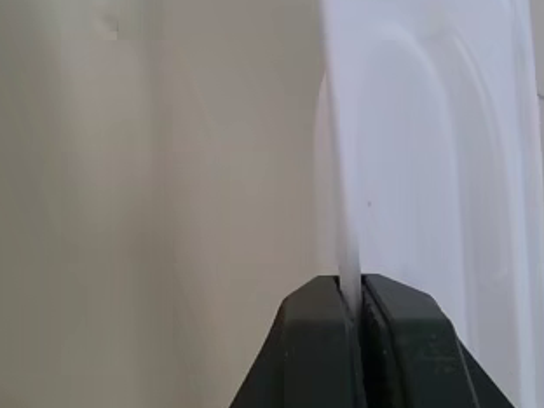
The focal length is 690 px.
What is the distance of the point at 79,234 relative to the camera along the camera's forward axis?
0.474ft

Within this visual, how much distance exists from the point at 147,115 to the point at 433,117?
67 millimetres

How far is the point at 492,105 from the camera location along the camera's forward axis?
18.2 cm

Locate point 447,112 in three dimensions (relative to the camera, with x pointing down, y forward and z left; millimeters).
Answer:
(-22, 165, -42)

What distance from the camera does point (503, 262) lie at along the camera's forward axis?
181 mm

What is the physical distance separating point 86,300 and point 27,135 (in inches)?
1.41

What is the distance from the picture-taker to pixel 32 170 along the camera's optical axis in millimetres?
140

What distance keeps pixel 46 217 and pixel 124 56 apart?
45mm

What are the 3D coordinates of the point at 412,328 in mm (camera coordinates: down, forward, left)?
(14, 75, -16)

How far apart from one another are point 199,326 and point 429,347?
0.096 meters

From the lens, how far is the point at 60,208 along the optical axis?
143 mm

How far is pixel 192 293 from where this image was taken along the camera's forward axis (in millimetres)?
162

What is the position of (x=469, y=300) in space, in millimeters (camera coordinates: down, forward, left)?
(24, 166, -48)

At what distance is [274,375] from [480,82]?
0.127 m

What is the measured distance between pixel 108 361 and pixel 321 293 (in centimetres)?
7.1

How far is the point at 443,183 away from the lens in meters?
0.162

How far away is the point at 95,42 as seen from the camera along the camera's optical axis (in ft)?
0.516

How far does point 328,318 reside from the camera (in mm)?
78
